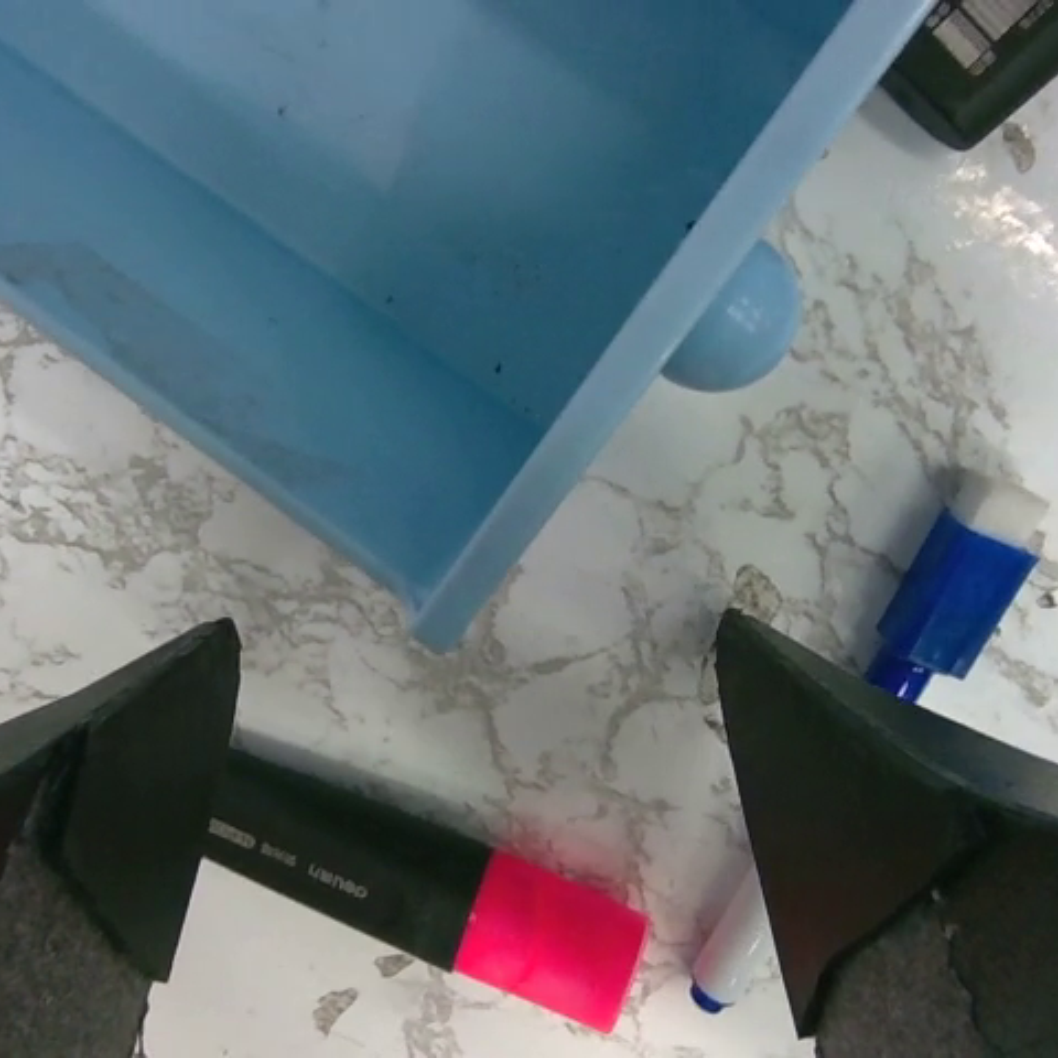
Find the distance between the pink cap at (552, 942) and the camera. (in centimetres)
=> 15.9 cm
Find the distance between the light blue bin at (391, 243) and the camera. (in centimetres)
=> 14.5 cm
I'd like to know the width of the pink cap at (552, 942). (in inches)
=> 1.3 in
